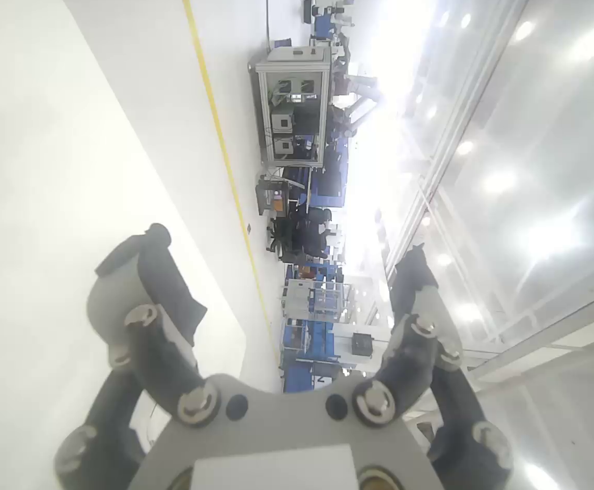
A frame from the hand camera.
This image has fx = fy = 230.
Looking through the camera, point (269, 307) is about fifteen feet away.
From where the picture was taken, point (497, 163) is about sixteen feet away.
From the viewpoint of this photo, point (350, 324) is twenty-two feet away.
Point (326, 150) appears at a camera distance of twelve feet.
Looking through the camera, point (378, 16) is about eighteen feet away.
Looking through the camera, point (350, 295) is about twenty-three feet away.
